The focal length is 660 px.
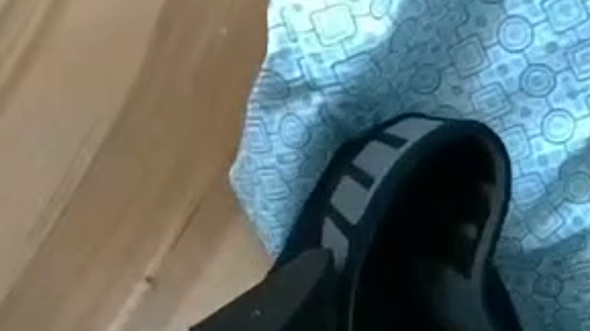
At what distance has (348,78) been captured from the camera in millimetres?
130

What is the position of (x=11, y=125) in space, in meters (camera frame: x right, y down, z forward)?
(-0.067, -0.009, 0.170)

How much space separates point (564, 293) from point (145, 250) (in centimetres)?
10.5

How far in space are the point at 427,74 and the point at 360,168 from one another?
0.97 inches

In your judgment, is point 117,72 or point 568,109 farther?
point 117,72

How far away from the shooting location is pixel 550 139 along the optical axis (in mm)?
132

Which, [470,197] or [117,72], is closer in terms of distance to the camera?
[470,197]

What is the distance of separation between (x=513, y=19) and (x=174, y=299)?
11.1 centimetres

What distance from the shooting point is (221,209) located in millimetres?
178

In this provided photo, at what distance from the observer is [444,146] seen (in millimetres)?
124

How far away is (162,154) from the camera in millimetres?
174

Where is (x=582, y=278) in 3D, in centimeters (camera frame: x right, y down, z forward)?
(6.5, 2.6, 14.2)

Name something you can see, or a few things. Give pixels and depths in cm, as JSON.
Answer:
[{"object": "black-and-grey lettered waistband", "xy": [419, 260], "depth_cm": 13.3}]

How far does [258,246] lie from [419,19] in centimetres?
8.1

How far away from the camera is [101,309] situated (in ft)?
0.584

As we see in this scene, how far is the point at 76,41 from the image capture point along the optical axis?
0.169 meters

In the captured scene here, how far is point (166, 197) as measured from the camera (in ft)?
0.578

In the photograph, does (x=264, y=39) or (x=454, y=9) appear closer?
(x=454, y=9)
